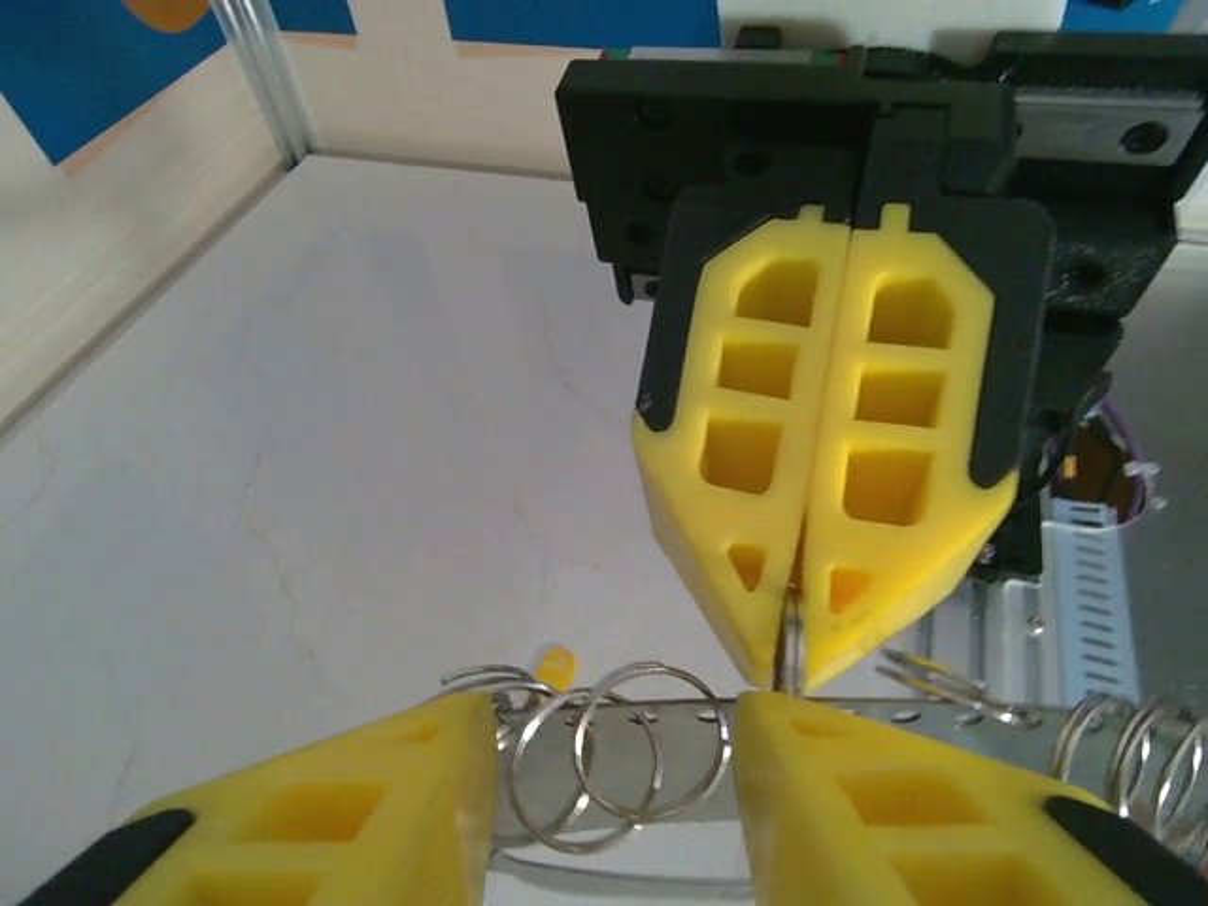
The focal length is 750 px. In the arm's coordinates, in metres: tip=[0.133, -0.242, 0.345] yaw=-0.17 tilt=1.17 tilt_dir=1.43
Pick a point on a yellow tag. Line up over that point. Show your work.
Yellow tag: pixel (555, 669)
Going straight down, the gripper lands at: (632, 796)
Gap right in the picture: about -0.062 m
Gap up in the picture: about 0.161 m
Picture right, in the arm's axes = (cos(yaw), sin(yaw)) = (cos(-0.17), sin(-0.17)) = (0.986, -0.169)
Picture up, in the arm's axes = (-sin(yaw), cos(yaw)) = (0.169, 0.986)
Move = gap right * picture right + gap up * picture up = -0.062 * (0.986, -0.169) + 0.161 * (0.169, 0.986) = (-0.034, 0.169) m
New position = tip + move = (0.133, -0.242) + (-0.034, 0.169) = (0.099, -0.073) m
Distance to move = sqrt((-0.034)^2 + 0.169^2) = 0.172 m
Lined up already (within 0.02 m)? 0.172 >= 0.02, so no
